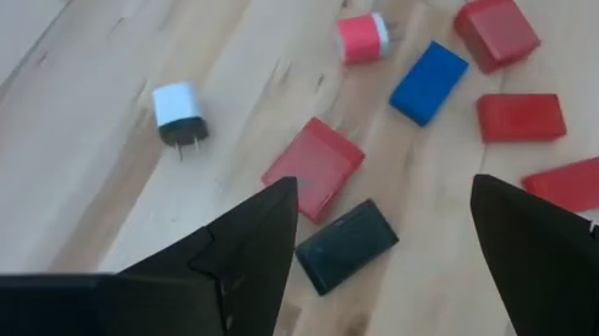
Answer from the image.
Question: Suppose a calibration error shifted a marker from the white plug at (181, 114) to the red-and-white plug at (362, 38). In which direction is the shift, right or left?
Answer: right

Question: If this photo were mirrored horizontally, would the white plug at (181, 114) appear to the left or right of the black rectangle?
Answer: right

